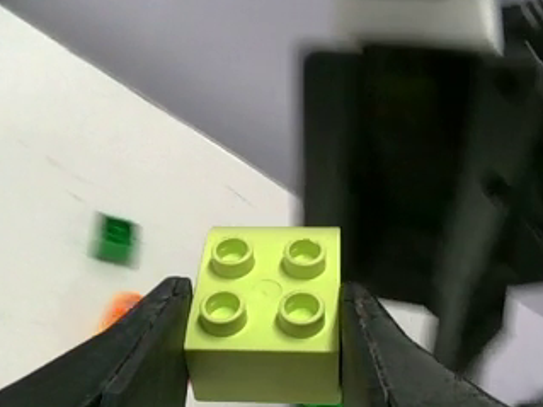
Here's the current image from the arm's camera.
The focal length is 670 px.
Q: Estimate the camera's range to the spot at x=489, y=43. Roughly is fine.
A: It's about 23 cm away.
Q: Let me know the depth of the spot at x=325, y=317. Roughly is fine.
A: Approximately 14 cm.
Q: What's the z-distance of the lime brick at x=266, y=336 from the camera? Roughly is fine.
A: It's 13 cm away.
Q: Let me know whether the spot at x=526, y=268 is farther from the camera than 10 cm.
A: yes
